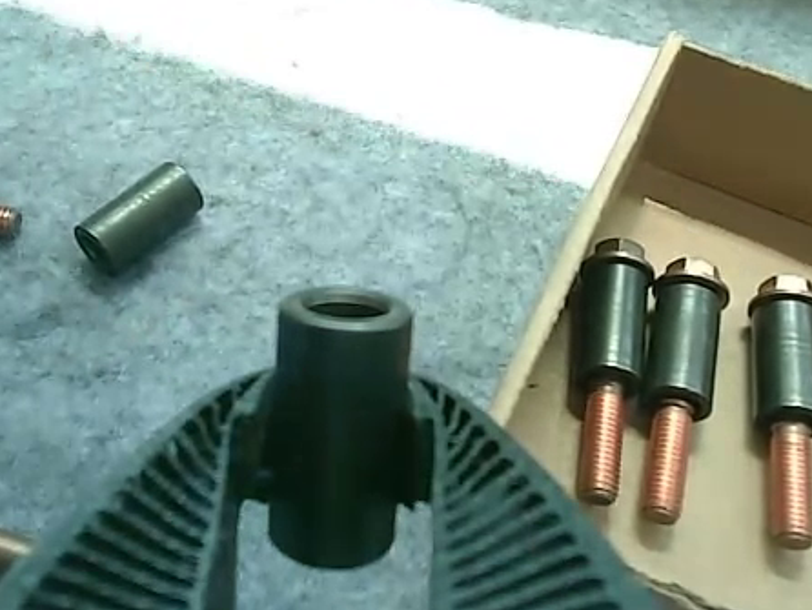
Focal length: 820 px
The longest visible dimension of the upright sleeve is 0.040m.
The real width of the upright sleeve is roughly 0.022m.
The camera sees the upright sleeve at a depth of 0.112m.
